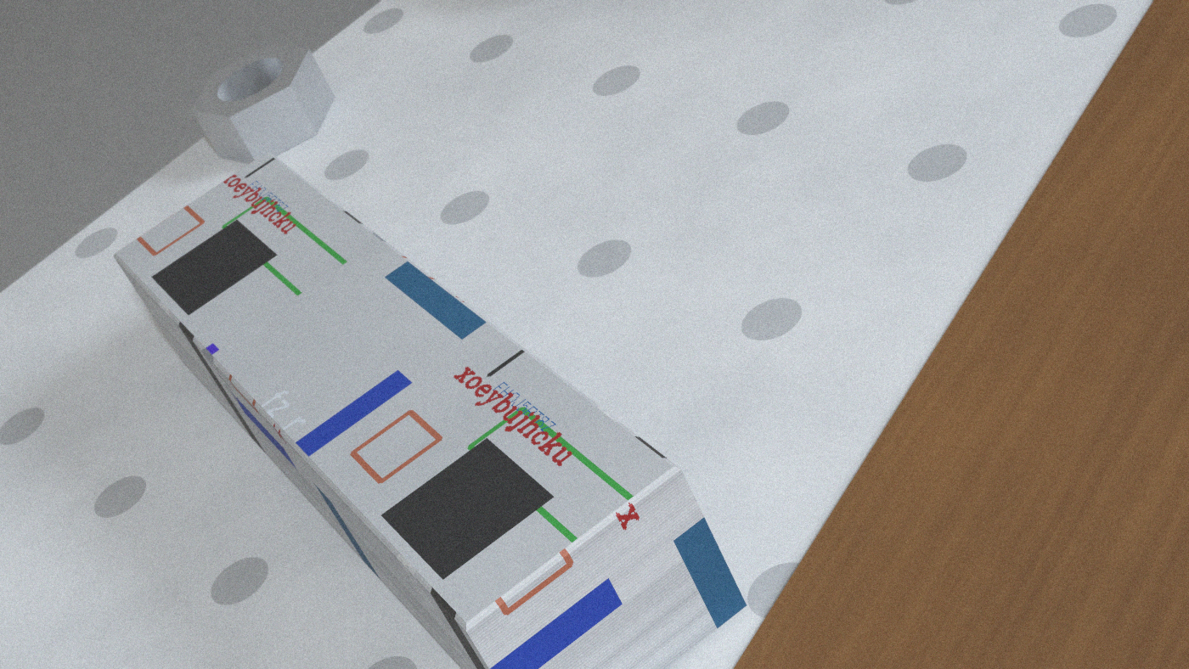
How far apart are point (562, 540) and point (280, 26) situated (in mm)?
2515

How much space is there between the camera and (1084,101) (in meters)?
0.424

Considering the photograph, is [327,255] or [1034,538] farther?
[327,255]

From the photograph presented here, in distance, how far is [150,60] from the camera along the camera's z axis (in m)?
2.835

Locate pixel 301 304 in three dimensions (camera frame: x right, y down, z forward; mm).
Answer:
(-61, -6, 410)

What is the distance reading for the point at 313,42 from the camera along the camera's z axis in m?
2.673

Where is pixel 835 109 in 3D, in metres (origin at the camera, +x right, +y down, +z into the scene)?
(0.056, -0.052, 0.458)

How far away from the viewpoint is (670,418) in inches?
15.52

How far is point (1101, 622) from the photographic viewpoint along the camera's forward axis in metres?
0.312

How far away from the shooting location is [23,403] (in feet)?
1.624

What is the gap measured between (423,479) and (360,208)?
0.561ft

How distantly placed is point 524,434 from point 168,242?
14.1 centimetres

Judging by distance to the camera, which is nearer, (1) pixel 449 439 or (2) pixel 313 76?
(1) pixel 449 439

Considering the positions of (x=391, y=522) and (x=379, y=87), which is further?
(x=379, y=87)

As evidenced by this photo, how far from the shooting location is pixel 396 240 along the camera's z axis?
0.488 m

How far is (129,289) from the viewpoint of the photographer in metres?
0.520

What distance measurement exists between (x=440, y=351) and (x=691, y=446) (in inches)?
2.08
